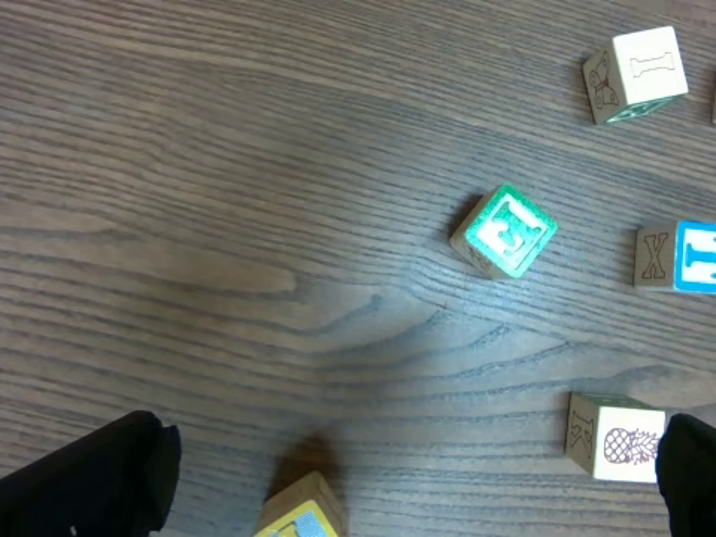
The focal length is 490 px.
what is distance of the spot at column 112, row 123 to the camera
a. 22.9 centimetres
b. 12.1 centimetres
a
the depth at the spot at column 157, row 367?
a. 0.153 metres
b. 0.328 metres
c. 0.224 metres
c
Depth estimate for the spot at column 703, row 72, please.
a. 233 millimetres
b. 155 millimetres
a
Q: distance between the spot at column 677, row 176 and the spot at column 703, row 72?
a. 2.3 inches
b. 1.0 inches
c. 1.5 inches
a
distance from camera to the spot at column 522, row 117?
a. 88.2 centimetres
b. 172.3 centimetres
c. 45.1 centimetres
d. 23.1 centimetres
d
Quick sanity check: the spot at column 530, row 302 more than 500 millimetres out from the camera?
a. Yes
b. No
b
